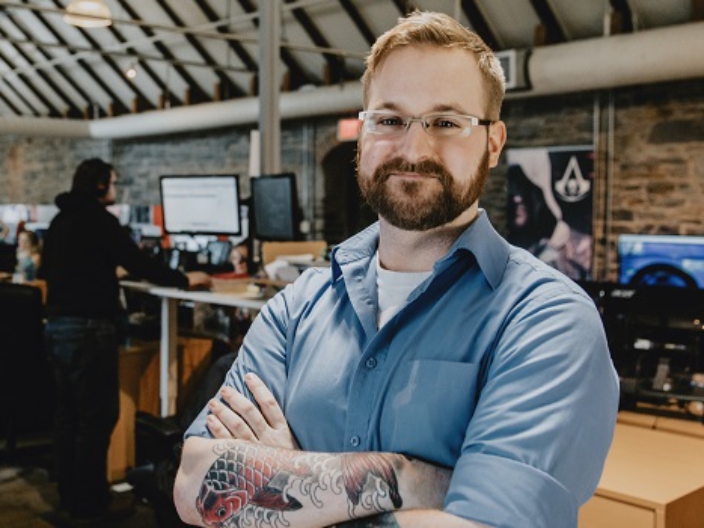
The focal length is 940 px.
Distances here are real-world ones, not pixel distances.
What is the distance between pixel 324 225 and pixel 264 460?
9.94 metres

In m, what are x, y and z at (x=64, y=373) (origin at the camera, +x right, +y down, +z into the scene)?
(-1.35, 0.51, 4.33)

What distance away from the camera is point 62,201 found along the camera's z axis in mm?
4308

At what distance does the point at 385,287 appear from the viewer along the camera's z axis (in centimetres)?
149

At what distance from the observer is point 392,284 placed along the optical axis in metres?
1.48

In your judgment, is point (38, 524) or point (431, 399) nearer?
point (431, 399)

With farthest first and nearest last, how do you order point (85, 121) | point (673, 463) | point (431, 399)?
point (85, 121) > point (673, 463) > point (431, 399)

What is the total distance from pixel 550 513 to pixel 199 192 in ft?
13.3

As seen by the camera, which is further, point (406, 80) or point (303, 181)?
point (303, 181)

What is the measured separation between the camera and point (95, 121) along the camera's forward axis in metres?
14.1

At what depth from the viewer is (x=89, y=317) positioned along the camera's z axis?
4275mm

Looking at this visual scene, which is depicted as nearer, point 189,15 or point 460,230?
point 460,230

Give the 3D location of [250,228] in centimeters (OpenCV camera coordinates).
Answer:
(-51, -18, 475)

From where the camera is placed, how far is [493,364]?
1316 millimetres

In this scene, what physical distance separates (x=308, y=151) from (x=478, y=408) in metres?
10.3

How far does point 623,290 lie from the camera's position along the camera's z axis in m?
3.65

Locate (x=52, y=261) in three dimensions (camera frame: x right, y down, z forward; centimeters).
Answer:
(-141, -1, 434)

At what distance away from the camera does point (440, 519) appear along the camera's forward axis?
1.24 meters

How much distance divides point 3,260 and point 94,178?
4.61 meters

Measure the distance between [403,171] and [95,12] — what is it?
21.3 ft

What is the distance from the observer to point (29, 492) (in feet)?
15.6

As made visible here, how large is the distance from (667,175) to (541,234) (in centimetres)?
124

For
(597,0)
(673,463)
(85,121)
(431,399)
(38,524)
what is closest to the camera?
(431,399)
